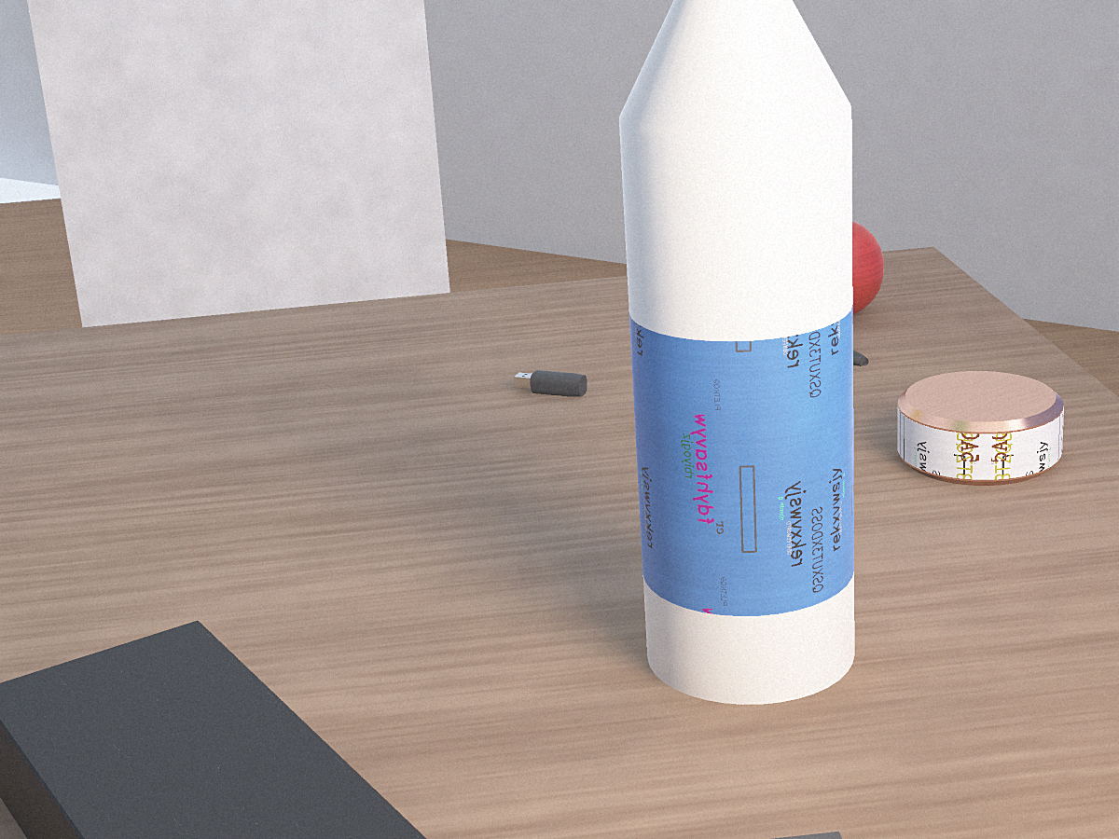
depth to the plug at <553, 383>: 106.0 centimetres
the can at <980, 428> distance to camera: 88.6 centimetres
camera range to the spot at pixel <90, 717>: 64.1 centimetres
